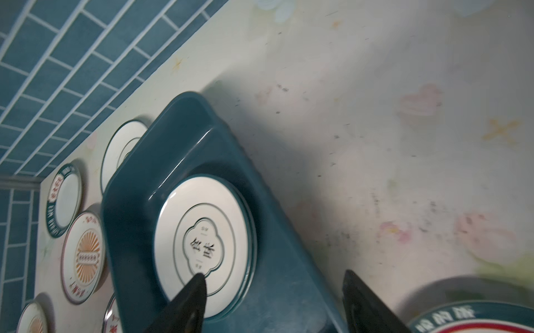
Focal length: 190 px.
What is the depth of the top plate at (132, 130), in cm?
42.3
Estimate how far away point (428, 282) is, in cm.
17.5
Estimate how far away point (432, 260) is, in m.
0.176
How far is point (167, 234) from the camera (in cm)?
28.8
